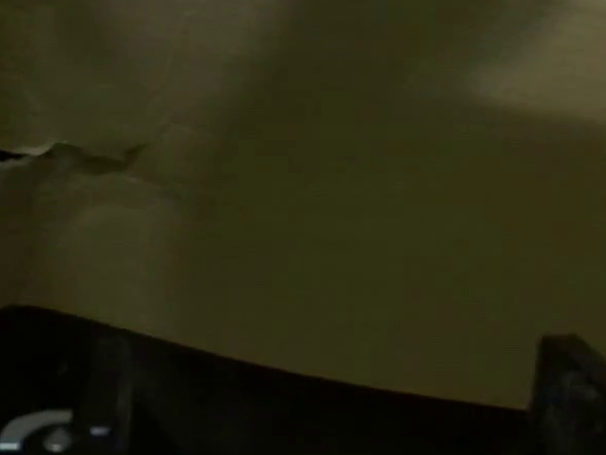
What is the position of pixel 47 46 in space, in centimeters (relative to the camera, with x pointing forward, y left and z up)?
(36.6, 12.7, 9.0)

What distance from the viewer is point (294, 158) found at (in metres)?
0.412

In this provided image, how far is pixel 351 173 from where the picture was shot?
0.419m

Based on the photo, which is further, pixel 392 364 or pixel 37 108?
pixel 392 364

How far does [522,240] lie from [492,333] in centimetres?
6.2

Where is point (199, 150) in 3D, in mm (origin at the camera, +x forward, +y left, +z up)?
(404, 56, 41)

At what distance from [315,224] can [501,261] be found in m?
0.110

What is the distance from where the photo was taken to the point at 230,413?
1.605ft

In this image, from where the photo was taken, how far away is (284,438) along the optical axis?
0.502 m

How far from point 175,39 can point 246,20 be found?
0.036 meters

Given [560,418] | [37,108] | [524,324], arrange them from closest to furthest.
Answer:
[560,418] → [37,108] → [524,324]

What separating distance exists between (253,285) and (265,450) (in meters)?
0.132

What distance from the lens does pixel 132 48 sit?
376 millimetres

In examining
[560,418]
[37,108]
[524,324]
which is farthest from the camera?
[524,324]

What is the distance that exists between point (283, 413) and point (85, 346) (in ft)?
0.451

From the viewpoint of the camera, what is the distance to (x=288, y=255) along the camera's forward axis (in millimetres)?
436

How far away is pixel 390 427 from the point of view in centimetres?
50.8

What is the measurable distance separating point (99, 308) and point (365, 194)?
0.555 ft

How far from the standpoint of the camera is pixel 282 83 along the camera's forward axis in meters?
0.395

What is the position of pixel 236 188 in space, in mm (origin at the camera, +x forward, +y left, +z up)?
(415, 37, 21)

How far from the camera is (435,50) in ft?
1.308

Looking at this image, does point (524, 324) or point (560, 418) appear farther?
point (524, 324)

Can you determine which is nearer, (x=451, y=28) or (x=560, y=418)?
(x=560, y=418)
